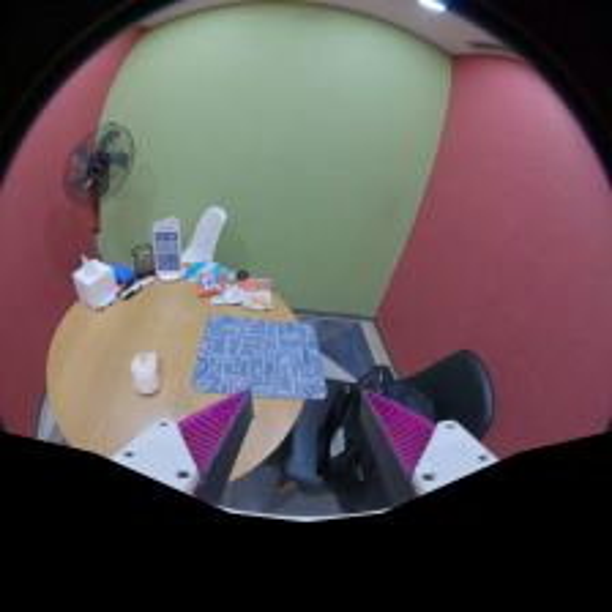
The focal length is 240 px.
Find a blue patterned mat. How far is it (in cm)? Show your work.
Pixel: (260, 351)
Endpoints: (200, 352), (320, 364)
Span in pixels = √((320 - 200)² + (364 - 352)²) = 121 px
True span ≈ 29.3 cm
Distance = focal length · true span / span in pixels = 240 · 29.3 / 121 = 58.1 cm
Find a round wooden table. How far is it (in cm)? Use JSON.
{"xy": [124, 334], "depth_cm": 48.8}
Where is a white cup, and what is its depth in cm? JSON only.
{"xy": [146, 372], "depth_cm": 39.3}
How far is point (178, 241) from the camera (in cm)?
66.4
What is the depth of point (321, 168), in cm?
126.8
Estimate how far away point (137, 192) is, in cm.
114.5
